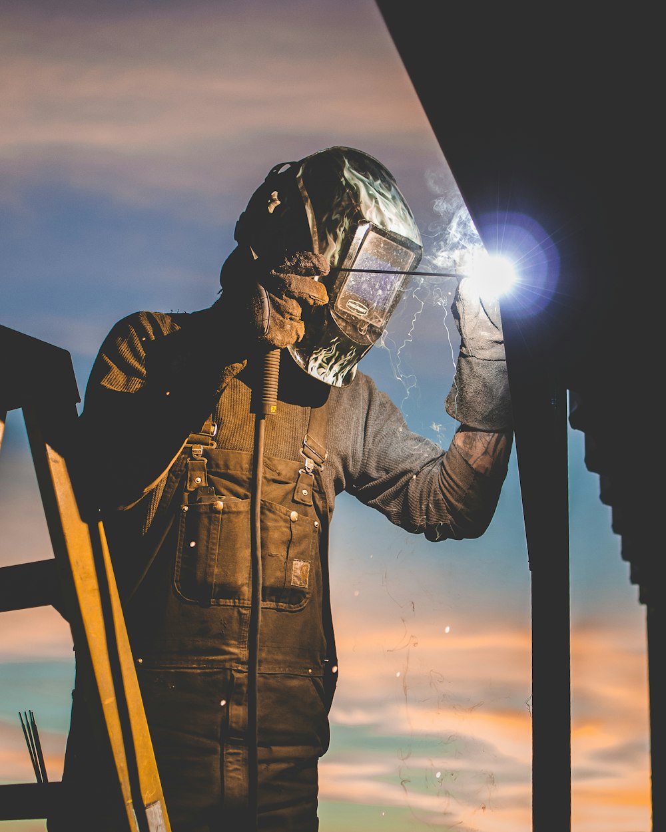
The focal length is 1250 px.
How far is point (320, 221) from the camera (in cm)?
180.9
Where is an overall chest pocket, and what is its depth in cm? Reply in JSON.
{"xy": [230, 553], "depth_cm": 169.7}
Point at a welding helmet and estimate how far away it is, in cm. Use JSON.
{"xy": [348, 239], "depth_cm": 181.7}
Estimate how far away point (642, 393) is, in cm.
103.6
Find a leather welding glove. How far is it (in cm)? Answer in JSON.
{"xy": [479, 362], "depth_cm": 187.3}
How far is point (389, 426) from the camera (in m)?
1.967
